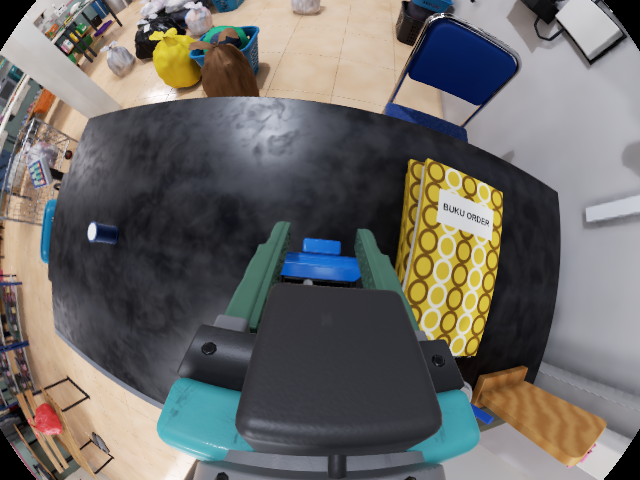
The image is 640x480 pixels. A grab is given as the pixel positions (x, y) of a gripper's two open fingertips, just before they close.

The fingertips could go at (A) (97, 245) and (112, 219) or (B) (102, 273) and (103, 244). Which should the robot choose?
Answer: A

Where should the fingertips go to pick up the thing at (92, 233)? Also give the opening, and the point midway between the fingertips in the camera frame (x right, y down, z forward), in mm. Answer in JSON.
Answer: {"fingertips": [[103, 249], [107, 218]], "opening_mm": 51, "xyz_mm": [-349, -10, 245]}

